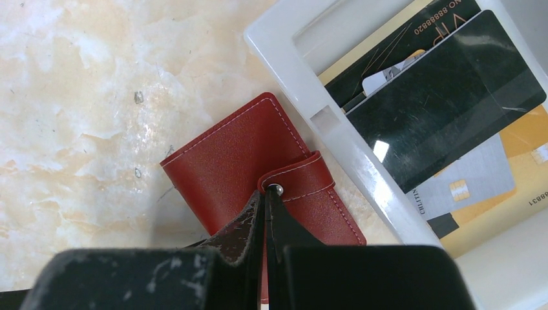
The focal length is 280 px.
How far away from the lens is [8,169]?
18.3 centimetres

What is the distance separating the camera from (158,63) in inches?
6.34

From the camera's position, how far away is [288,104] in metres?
0.160

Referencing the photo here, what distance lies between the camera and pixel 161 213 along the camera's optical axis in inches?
7.11

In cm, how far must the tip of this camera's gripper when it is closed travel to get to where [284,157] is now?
2.2

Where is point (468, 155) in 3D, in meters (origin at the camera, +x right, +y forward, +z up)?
(0.102, 0.146, 0.000)

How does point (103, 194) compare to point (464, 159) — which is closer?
point (464, 159)

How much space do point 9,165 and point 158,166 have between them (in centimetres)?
10.3

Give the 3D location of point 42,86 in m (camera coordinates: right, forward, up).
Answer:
(-0.143, 0.170, 0.043)

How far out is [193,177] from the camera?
0.156 meters

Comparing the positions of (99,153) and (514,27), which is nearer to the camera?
(514,27)

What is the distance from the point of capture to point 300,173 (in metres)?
0.147

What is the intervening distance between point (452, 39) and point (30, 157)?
0.256 m

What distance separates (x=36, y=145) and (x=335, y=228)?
0.640 feet

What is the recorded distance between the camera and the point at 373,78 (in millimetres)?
144

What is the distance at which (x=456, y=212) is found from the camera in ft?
0.505

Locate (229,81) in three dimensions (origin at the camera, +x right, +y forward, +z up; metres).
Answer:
(-0.025, 0.160, 0.043)

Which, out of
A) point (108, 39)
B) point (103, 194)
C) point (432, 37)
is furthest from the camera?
point (103, 194)

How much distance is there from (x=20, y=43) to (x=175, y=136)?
0.352 feet

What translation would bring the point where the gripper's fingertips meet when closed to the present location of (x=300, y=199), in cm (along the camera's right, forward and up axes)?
(1.8, 0.3, -0.3)

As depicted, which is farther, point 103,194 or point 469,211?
point 103,194

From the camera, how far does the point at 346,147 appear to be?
0.086m

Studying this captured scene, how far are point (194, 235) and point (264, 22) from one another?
14.5cm

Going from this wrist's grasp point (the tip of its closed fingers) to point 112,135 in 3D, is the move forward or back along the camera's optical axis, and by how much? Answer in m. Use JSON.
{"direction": "forward", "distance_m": 0.023}

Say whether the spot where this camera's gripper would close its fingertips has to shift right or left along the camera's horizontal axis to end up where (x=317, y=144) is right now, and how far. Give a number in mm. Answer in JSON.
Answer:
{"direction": "right", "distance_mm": 29}

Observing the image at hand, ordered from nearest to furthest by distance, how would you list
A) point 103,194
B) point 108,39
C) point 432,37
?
point 432,37 → point 108,39 → point 103,194

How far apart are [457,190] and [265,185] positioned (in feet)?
0.341
